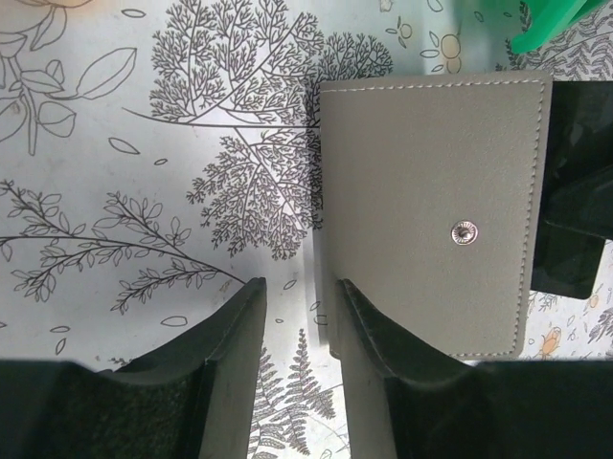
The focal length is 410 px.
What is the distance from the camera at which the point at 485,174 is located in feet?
0.438

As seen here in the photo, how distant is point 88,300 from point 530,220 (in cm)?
14.5

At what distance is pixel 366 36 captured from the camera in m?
0.153

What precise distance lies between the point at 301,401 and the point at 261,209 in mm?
84

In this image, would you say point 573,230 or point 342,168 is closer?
point 342,168

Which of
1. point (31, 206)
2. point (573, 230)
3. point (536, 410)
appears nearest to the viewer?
point (536, 410)

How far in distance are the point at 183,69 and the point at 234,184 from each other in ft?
0.127

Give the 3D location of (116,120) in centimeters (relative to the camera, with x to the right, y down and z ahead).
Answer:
(-5.5, -3.2, 12.0)

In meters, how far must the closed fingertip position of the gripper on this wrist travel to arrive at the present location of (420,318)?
0.046

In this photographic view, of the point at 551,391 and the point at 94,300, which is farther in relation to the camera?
the point at 94,300

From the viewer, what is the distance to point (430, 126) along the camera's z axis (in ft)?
0.424

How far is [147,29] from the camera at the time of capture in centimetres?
11.9

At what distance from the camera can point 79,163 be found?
118mm

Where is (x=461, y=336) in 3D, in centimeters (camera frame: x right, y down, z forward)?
(5.7, 4.0, 15.2)

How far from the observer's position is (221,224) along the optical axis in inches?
5.55

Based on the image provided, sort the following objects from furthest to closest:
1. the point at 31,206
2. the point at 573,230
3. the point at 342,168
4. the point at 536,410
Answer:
1. the point at 573,230
2. the point at 342,168
3. the point at 31,206
4. the point at 536,410

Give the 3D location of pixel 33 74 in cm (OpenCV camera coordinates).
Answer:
(-7.2, -4.1, 10.9)

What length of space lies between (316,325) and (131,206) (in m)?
0.085

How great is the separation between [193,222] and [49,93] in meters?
0.054

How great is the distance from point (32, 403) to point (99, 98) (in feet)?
0.349

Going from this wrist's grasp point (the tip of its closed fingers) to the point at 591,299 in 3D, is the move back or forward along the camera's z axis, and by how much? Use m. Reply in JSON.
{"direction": "forward", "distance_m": 0.120}

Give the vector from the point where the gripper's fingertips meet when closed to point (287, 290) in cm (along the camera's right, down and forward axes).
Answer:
(-0.5, 0.3, 0.9)

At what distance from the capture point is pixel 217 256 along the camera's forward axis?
0.143 meters

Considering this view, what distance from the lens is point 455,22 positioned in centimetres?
17.1

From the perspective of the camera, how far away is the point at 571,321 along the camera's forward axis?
262 mm

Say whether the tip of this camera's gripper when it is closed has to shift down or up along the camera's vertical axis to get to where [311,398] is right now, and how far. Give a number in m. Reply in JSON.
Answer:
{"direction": "down", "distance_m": 0.052}

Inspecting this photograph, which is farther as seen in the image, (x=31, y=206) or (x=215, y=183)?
(x=215, y=183)
